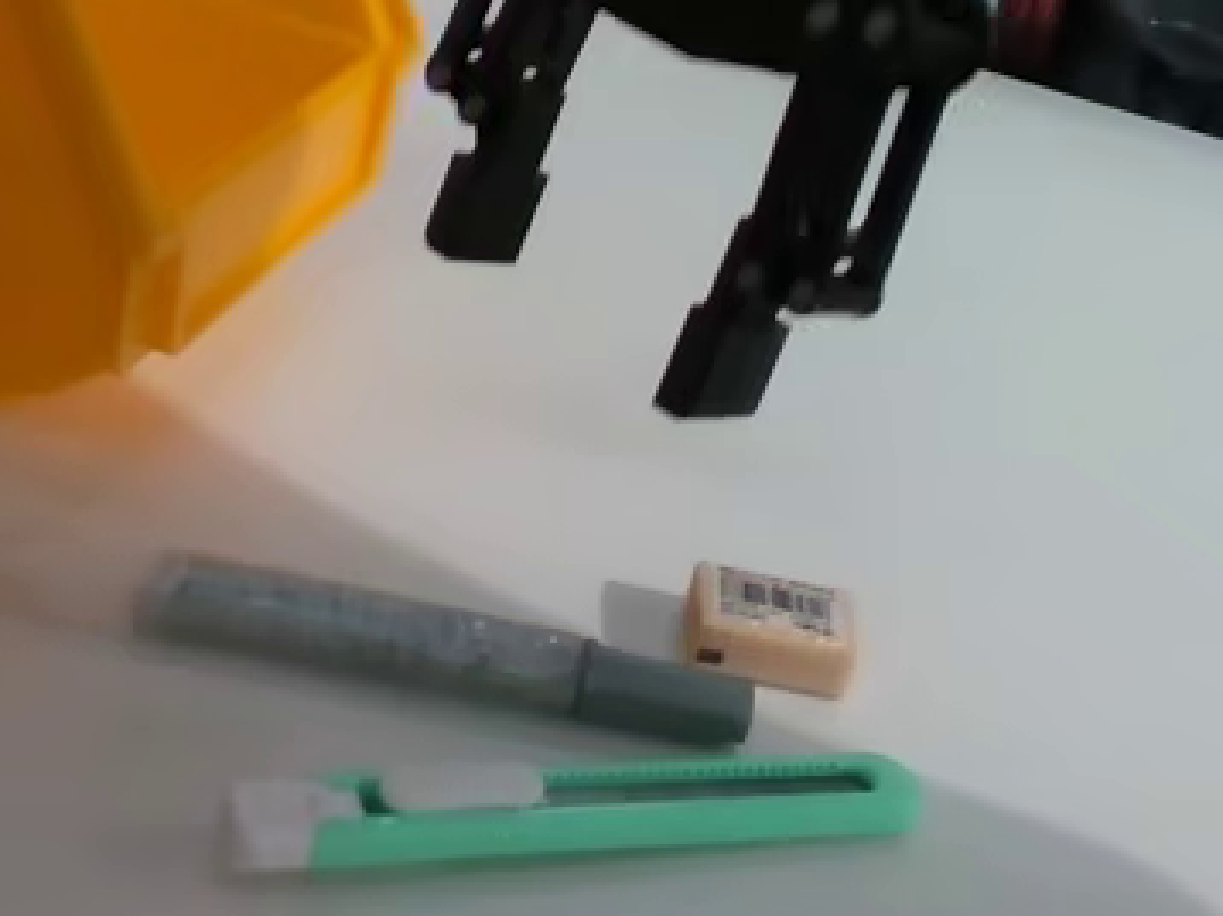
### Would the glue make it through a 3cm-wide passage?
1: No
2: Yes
2

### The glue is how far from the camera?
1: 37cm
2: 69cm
1

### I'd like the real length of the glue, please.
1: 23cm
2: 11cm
2

